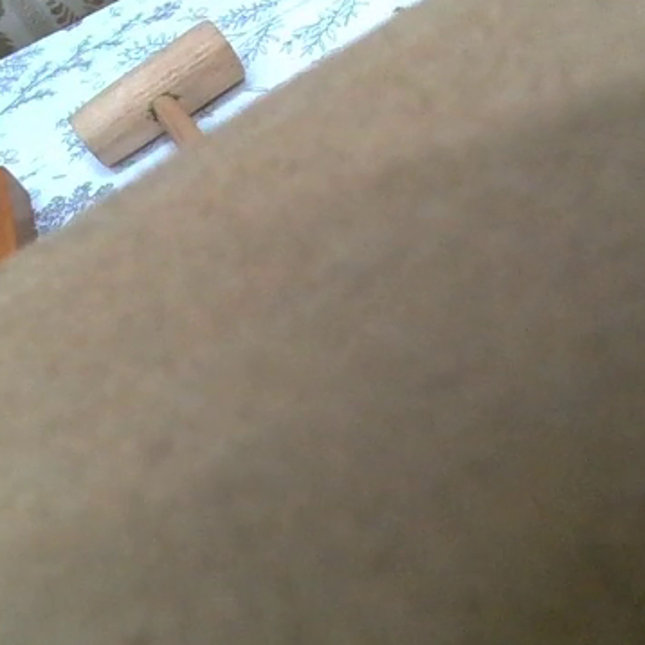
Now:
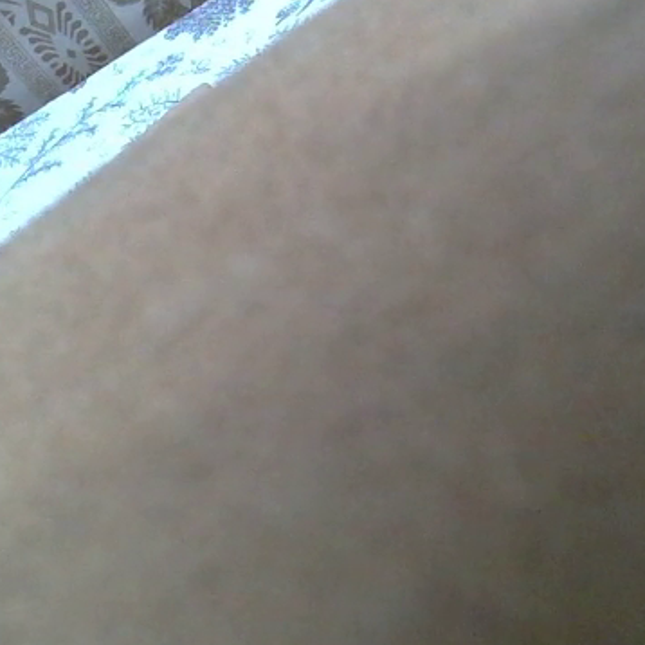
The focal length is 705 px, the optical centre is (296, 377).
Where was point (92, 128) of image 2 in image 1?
[87, 63]
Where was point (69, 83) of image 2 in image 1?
[63, 23]
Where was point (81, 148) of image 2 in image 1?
[75, 80]
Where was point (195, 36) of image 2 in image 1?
out of view
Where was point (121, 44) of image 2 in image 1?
out of view
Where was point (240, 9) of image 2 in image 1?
out of view
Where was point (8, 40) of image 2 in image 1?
out of view
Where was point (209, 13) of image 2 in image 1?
out of view
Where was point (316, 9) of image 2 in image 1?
out of view
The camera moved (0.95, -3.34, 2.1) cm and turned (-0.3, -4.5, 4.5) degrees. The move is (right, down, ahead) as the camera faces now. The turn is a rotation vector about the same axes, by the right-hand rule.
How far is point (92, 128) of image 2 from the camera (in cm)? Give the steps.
In image 1: (87, 63)
Lens distortion: small
With the camera's turn undone = (87, 63) rotated by (0.3, 4.5, -4.5) degrees = (122, 80)
Parallax in y = 80 − 128 = -48 px
Pixels from centre = 80 − 377 = -297 px
Depth = (focal length × move down − pixels from centre × move ahead) / parallax = (705 × (-3.34) − (-297) × 2.1) / (-48) = (-2354.7 − (-623.7)) / (-48) = -1731 / (-48) = 36.1 cm
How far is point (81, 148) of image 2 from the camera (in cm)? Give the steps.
In image 1: (75, 80)
Lens distortion: small
With the camera's turn undone = (75, 80) rotated by (0.3, 4.5, -4.5) degrees = (112, 98)
Parallax in y = 98 − 148 = -50 px
Pixels from centre = 98 − 377 = -279 px
Depth = (focal length × move down − pixels from centre × move ahead) / parallax = (705 × (-3.34) − (-279) × 2.1) / (-50) = (-2354.7 − (-585.9)) / (-50) = -1768.8 / (-50) = 35.4 cm
